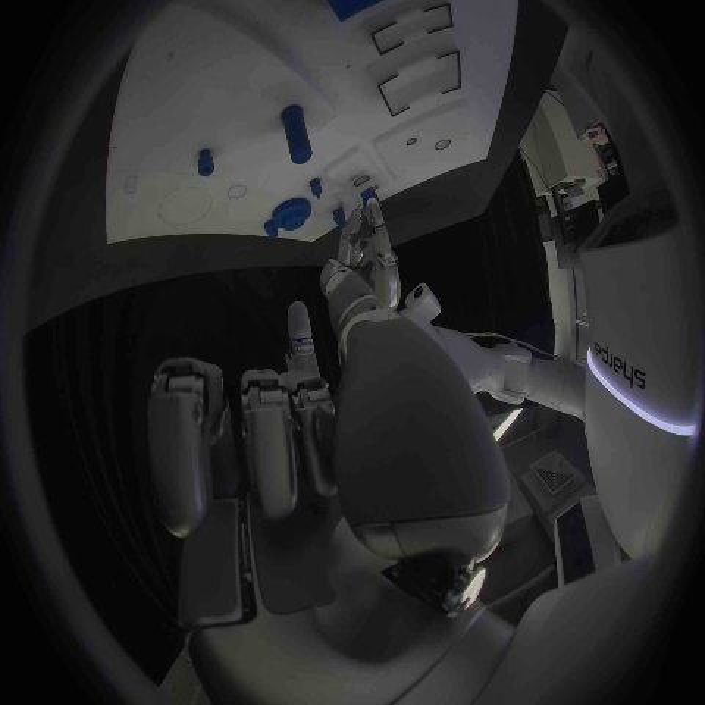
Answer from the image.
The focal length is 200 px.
Query: Camera distance of pixel (322, 190)?
Options: 39.4 cm | 15.5 cm | 24.7 cm
Result: 24.7 cm
Query: depth from camera for pixel (382, 187)
Options: 27.5 cm | 52.7 cm
Result: 27.5 cm
Query: Estimate the distance from the camera to pixel (469, 323).
Options: 411.3 cm | 223.3 cm | 757.8 cm | 121.2 cm
Result: 121.2 cm
Query: farther from camera: pixel (466, 272) or pixel (350, 181)?
Options: pixel (350, 181) | pixel (466, 272)
Result: pixel (466, 272)
Query: what depth is pixel (411, 229) at
Options: 57.6 cm | 14.7 cm | 23.2 cm | 36.6 cm
Result: 57.6 cm
Query: What's the range from the camera to pixel (210, 207)?
Options: 17.8 cm | 12.6 cm
Result: 17.8 cm
